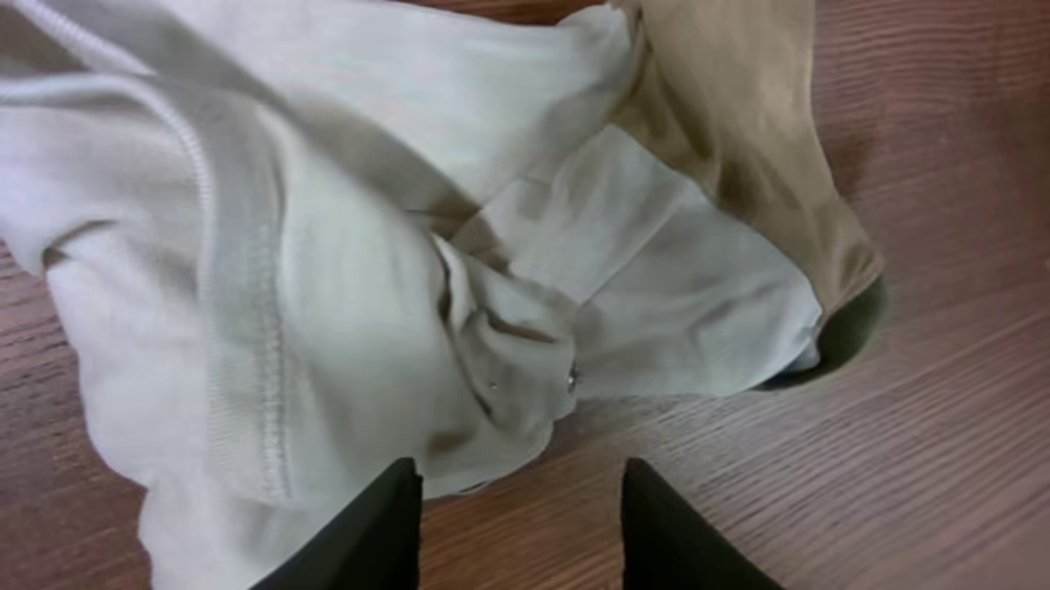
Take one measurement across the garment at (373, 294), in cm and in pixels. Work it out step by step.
Actual size ≈ 23.8 cm
Edge pixels: (53, 294), (857, 294)
Size in pixels = 857 - 53 = 804 px
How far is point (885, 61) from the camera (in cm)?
21.1
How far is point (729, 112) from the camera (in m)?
0.170
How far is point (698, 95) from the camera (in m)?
0.153
